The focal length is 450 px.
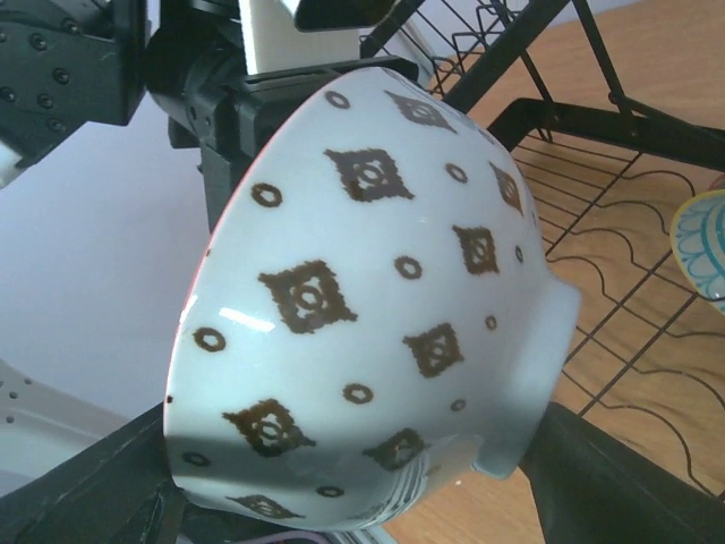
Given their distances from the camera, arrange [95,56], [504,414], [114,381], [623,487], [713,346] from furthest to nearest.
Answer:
[114,381] → [713,346] → [95,56] → [504,414] → [623,487]

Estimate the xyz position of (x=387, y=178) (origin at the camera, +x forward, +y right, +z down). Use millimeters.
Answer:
(72, 5, -15)

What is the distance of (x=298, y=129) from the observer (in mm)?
73

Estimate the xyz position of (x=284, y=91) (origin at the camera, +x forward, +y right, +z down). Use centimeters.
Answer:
(14.4, -2.4, -5.7)

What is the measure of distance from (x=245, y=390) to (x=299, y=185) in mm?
33

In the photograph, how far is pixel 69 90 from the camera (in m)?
0.187

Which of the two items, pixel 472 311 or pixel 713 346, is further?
pixel 713 346

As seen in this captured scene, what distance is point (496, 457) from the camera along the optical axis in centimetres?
9.0

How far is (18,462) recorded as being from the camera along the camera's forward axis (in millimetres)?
325

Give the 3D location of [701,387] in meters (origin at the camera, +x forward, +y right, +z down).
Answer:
(0.311, 0.242, 0.083)

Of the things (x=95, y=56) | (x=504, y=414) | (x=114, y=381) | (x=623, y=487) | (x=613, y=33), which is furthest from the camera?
(x=114, y=381)

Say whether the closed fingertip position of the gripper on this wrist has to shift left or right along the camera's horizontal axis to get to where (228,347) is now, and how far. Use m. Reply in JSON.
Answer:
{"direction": "left", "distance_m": 0.021}

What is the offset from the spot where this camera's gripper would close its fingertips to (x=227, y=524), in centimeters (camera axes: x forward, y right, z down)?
(32.9, -12.8, 21.2)

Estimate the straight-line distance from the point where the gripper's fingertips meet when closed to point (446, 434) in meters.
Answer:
0.023

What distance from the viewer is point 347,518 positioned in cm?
8.4

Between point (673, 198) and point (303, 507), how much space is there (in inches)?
17.15

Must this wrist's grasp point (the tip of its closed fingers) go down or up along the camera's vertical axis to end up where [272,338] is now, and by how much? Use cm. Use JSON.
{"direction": "up", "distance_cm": 2.3}

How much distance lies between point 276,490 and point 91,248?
671mm

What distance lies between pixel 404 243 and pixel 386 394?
0.079 ft

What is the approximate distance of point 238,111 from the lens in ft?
0.464

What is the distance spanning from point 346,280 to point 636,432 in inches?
13.66

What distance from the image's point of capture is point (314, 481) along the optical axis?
76mm

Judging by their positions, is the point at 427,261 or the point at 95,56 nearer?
the point at 427,261

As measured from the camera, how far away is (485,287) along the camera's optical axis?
7.6cm

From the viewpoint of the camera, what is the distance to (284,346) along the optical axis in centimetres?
6.7

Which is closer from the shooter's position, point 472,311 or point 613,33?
point 472,311
